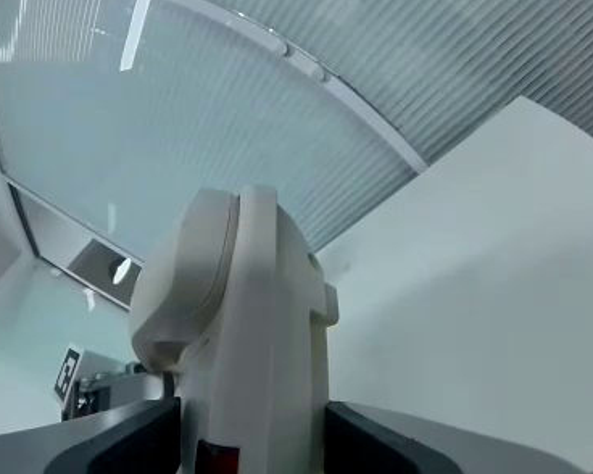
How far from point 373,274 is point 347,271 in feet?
0.281

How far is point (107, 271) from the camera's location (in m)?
1.520

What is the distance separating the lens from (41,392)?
2.600ft

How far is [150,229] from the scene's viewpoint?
825mm

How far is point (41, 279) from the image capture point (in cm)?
114.4

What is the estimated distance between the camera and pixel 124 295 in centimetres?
149.8

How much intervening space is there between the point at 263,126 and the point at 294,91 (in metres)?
0.107

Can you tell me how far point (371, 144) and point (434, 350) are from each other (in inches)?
17.83

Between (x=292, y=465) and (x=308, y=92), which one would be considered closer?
(x=292, y=465)

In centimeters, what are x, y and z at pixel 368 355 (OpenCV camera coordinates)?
(12.2, 18.7, 36.5)

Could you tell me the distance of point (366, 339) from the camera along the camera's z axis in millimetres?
390

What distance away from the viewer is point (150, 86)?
510 millimetres

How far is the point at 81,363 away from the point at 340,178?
621 millimetres

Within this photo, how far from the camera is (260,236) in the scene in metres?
0.092

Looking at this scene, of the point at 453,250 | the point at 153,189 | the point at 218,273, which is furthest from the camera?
the point at 153,189

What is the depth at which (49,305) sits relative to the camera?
3.619ft

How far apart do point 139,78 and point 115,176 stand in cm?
35.4

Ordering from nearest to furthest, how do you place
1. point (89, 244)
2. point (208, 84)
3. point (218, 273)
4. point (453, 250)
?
1. point (218, 273)
2. point (453, 250)
3. point (208, 84)
4. point (89, 244)

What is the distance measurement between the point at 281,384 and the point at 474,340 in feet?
0.945

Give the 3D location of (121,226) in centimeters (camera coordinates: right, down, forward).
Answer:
(-69.9, -6.5, 83.6)

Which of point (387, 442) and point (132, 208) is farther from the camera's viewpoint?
point (132, 208)

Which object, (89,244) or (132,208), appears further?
(89,244)

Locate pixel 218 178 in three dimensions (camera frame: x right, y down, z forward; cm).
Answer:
(-21.4, -17.0, 66.2)
